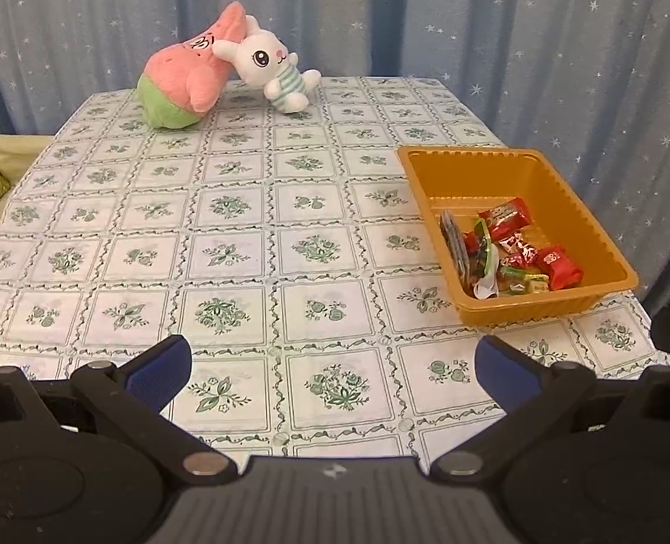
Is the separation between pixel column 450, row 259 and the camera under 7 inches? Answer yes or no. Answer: no
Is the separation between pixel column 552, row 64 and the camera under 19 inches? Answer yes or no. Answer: no
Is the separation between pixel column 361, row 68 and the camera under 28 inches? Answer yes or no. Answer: no
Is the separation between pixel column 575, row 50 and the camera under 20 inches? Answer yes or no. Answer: no
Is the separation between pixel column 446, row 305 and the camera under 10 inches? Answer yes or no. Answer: no
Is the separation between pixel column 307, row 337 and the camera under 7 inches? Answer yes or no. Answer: no
